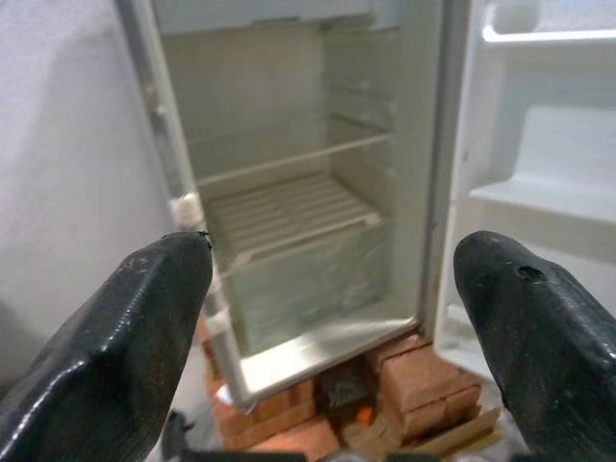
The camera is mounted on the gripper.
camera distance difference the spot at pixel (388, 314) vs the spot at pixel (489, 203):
316 mm.
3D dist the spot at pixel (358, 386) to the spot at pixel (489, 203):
588 mm.
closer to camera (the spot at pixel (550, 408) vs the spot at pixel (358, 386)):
The spot at pixel (550, 408).
